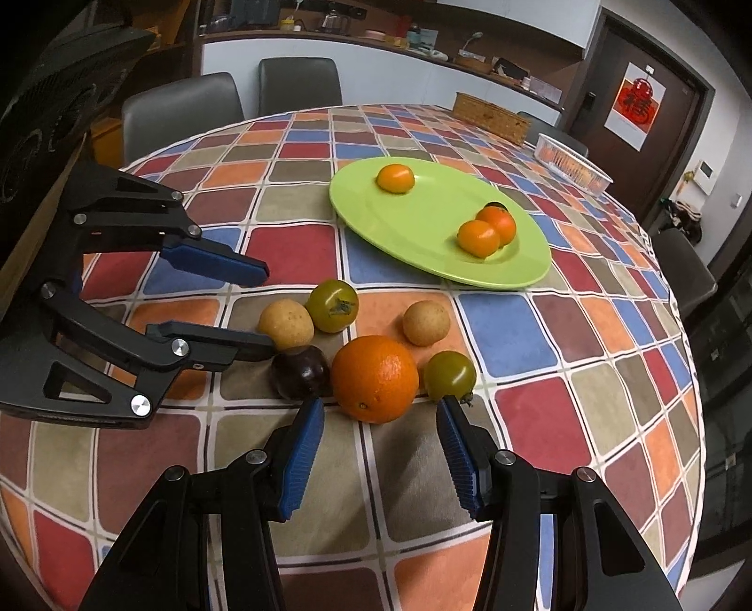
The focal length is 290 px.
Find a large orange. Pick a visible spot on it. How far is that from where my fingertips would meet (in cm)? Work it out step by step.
Where the fingertips would meet: at (382, 404), depth ≈ 12.9 cm
Large orange: at (374, 372), depth ≈ 11.5 cm
Forward = object depth − fingertip depth = 11.5 − 12.9 = -1.4 cm
Right of the fingertips ≈ -0.3 cm
Down from the fingertips ≈ -1.7 cm
Straight-line distance = √(forward² + right² + down²) = √((-1.4)² + (-0.3)² + (-1.7)²) = 2.2 cm
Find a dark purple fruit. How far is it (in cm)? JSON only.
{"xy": [299, 372], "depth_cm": 12.4}
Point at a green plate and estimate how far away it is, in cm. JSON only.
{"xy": [416, 225], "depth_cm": 24.2}
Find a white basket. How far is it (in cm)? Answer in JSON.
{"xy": [565, 162], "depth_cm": 56.6}
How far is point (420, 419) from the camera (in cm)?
14.2
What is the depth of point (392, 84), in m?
1.227
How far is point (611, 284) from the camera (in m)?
0.287
